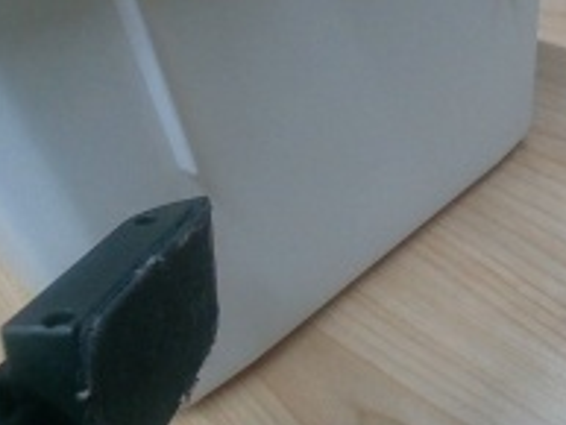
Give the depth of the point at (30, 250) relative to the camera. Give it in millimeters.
121
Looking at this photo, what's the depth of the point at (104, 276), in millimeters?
77
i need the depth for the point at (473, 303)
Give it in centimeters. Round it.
17
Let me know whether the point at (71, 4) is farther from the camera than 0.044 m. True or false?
true
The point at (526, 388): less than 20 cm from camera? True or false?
true
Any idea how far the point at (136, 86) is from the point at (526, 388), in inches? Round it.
4
